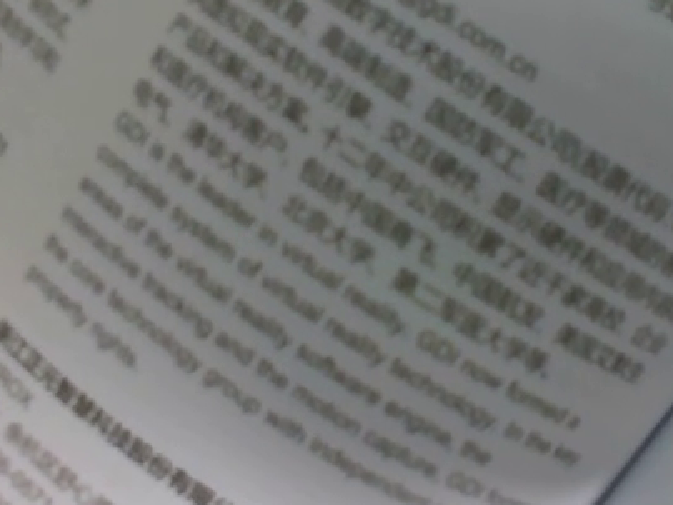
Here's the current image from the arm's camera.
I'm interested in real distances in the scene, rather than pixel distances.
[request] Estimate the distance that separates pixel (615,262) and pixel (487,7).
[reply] Around 1.2in
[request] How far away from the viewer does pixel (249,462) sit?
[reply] Around 4.4in
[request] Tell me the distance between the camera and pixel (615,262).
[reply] Around 4.3in
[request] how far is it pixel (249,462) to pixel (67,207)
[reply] Around 1.3in
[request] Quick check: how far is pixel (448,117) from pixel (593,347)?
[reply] Around 1.2in
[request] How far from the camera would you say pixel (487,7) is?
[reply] Around 4.0in
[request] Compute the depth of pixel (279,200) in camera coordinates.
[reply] Around 4.1in
